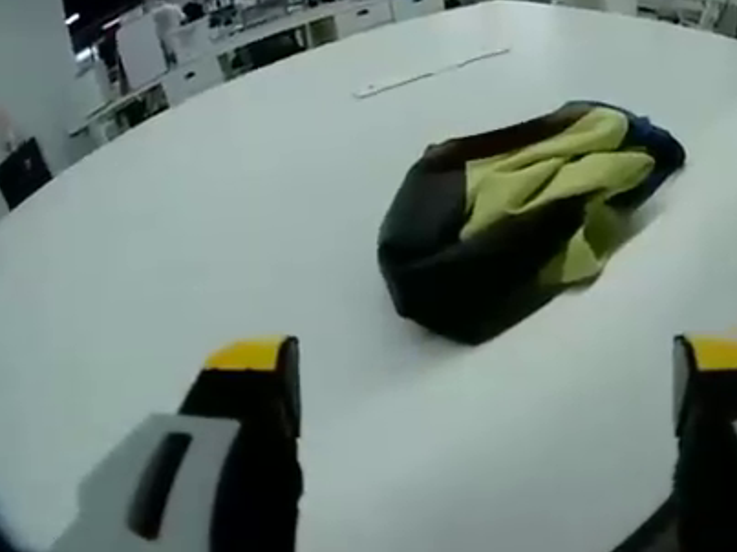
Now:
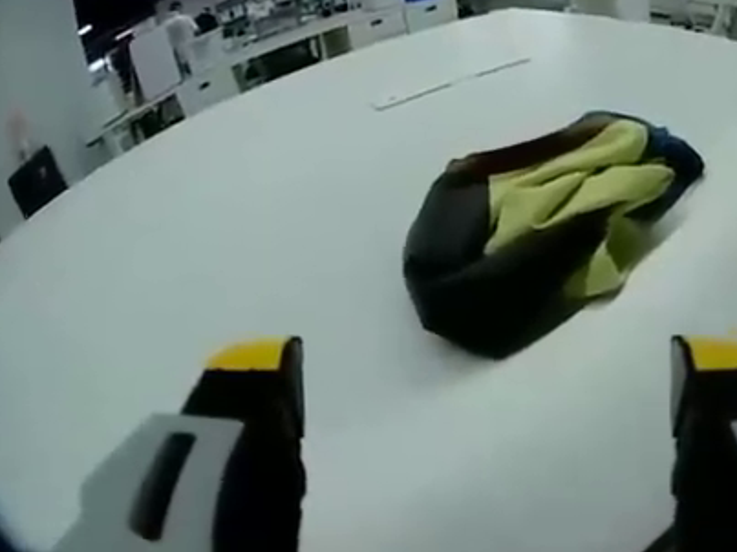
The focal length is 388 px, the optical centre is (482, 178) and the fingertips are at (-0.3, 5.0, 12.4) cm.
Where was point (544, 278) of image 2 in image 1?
[519, 264]
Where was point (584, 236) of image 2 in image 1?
[561, 222]
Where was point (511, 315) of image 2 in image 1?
[485, 300]
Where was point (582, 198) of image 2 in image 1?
[559, 184]
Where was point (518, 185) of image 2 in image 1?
[495, 170]
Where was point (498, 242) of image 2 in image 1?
[473, 227]
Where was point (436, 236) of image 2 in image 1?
[412, 220]
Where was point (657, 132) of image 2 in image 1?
[638, 121]
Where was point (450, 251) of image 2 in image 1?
[426, 235]
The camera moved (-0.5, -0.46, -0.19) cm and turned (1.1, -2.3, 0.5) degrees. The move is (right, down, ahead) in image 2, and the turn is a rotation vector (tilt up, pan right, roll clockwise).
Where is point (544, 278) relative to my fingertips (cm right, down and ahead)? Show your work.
Same point in image 1: (519, 264)
Lens distortion: small
Corrected for the turn = (519, 264) rotated by (-1.1, 2.3, -0.5) degrees = (536, 272)
Shift in x = 536 − 544 = -8 px, too small to triangulate
Depth by eye ≈ 21.3 cm
Right of the camera ≈ 3.5 cm
Down from the camera ≈ 5.7 cm
Offset = (right, down, depth) − fingertips = (3.5, 5.7, 21.3) − (-0.3, 5.0, 12.4) = (3.8, 0.7, 8.9) cm
Is that point where the fingertips would close? no
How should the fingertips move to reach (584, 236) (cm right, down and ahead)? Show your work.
Same point in image 1: (561, 222)
Lens distortion: small
Corrected for the turn = (561, 222) rotated by (-1.1, 2.3, -0.5) degrees = (578, 229)
Shift in y = 229 − 236 = -7 px, too small to triangulate
Depth by eye ≈ 22.3 cm
Right of the camera ≈ 6.1 cm
Down from the camera ≈ 3.4 cm
Offset = (right, down, depth) − fingertips = (6.1, 3.4, 22.3) − (-0.3, 5.0, 12.4) = (6.4, -1.6, 9.9) cm
Is that point where the fingertips would close? no
